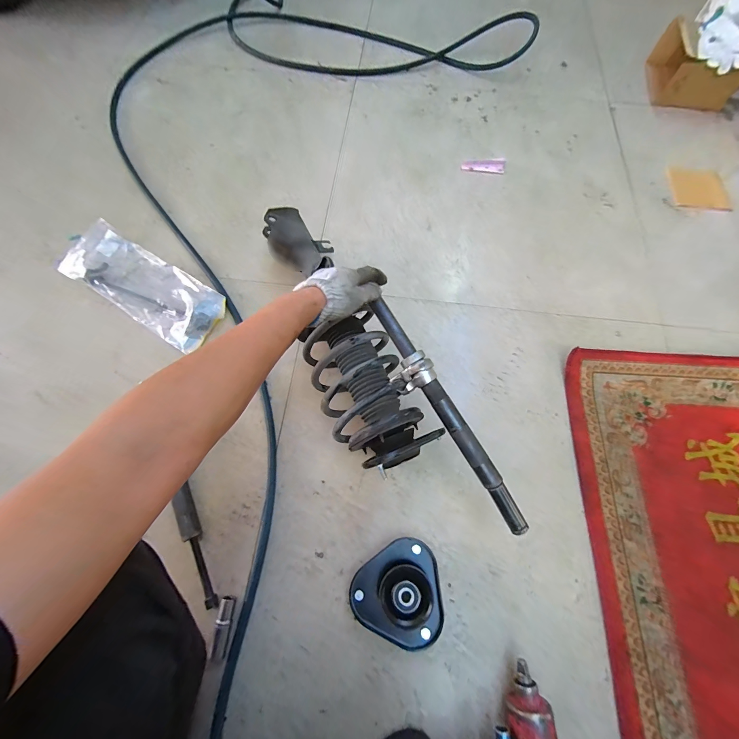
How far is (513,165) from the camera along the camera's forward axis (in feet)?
2.878

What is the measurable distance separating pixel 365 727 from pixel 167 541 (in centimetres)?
42.7

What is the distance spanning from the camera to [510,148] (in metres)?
0.908

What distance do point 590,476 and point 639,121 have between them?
3.667 ft

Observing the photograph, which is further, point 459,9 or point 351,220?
point 459,9

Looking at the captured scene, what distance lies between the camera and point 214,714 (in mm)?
463

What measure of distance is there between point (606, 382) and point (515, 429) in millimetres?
219

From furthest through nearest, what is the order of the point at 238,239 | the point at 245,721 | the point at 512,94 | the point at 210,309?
1. the point at 512,94
2. the point at 238,239
3. the point at 210,309
4. the point at 245,721

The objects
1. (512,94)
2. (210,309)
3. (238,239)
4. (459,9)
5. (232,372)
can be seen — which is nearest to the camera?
(232,372)

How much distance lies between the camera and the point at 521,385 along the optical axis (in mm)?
649

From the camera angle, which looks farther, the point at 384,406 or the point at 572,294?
the point at 572,294

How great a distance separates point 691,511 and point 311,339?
0.764 metres

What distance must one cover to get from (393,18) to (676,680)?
197.6 centimetres

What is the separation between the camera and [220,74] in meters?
1.042

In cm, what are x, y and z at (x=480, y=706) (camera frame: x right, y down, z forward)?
(17.0, 51.7, 47.8)

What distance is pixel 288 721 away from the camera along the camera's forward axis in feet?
1.535

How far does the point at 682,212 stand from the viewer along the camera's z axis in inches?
32.70

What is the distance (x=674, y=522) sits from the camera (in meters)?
0.583

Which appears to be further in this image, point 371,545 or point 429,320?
point 429,320

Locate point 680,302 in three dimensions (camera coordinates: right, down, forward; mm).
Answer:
(723, -154, 723)

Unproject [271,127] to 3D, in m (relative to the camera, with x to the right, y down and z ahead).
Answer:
(-0.293, -0.725, 0.933)

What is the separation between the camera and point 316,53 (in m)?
1.081

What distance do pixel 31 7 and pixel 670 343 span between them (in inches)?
98.01
